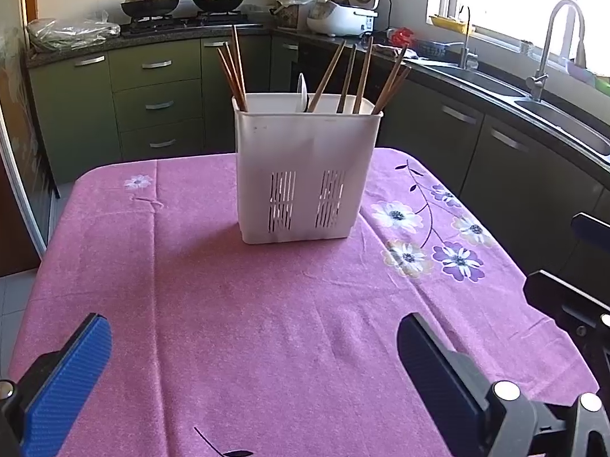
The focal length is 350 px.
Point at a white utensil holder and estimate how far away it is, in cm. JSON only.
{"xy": [302, 165], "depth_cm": 33.8}
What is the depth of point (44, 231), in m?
1.341
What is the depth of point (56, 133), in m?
1.536
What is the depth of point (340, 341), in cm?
29.4
